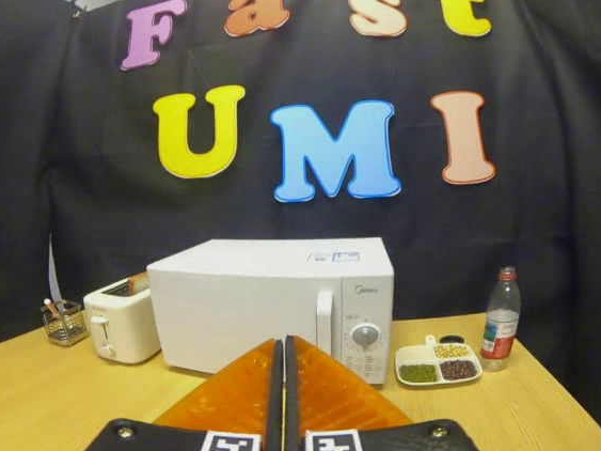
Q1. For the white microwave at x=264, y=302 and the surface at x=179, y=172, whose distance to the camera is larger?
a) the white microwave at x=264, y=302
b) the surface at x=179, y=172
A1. b

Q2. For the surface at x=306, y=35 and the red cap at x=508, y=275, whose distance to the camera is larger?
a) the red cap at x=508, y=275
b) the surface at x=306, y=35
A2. b

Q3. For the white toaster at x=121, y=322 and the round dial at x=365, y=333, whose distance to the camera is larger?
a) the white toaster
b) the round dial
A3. a

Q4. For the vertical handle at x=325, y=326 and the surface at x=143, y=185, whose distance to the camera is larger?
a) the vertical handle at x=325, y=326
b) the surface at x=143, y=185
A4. b

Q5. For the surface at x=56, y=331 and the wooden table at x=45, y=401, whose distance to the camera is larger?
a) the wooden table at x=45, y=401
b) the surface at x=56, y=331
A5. b

